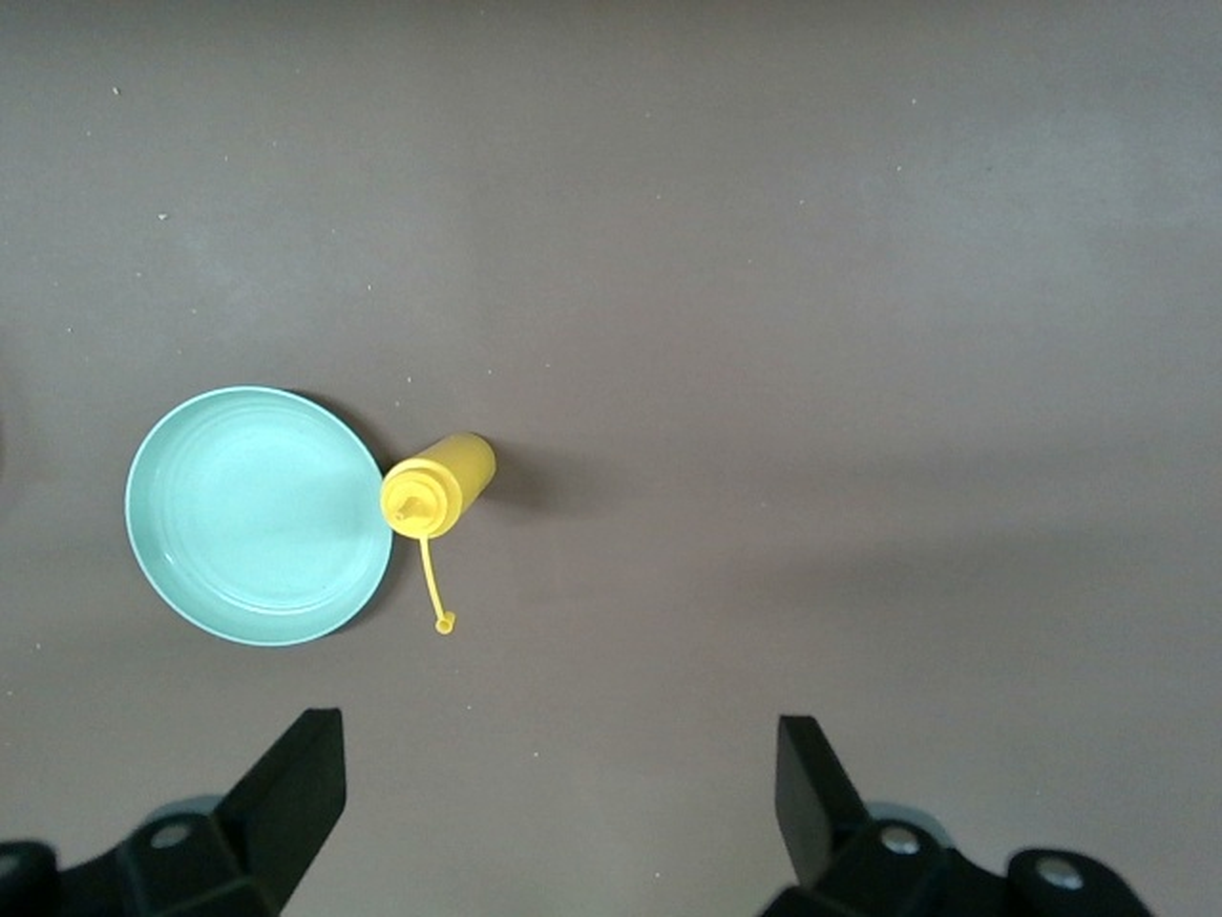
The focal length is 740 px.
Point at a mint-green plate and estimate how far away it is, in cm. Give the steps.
Position in the image: (256, 530)
Edge pixels: (259, 388), (259, 644)
Span in pixels = 644 - 388 = 256 px
Physical span ≈ 19.6 cm
Depth = focal length · physical span / span in pixels = 740 · 19.6 / 256 = 56.7 cm
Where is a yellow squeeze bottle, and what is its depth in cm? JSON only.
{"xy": [434, 486], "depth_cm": 41.7}
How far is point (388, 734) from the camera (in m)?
0.603
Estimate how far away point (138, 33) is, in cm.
51.0
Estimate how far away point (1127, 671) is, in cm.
58.9
